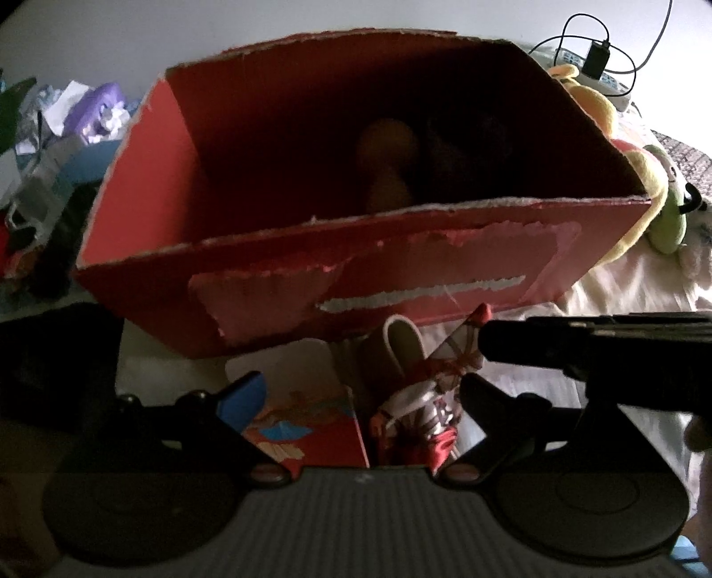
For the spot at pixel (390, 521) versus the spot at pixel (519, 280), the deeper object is the spot at pixel (519, 280).
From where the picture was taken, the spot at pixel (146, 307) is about 0.136 m away.
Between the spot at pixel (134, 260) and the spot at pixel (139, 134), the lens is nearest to the spot at pixel (134, 260).
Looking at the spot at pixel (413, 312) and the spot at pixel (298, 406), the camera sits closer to the spot at pixel (298, 406).
